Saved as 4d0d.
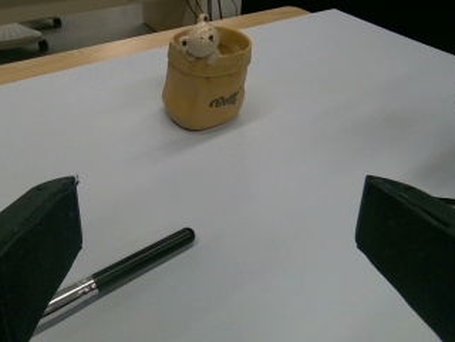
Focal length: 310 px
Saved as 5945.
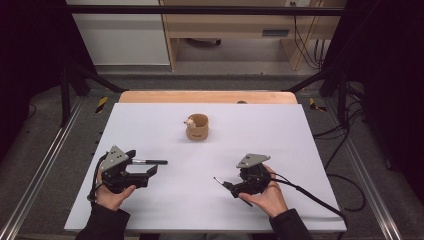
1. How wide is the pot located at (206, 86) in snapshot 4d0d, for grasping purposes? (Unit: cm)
Around 7.6 cm, I'd say.
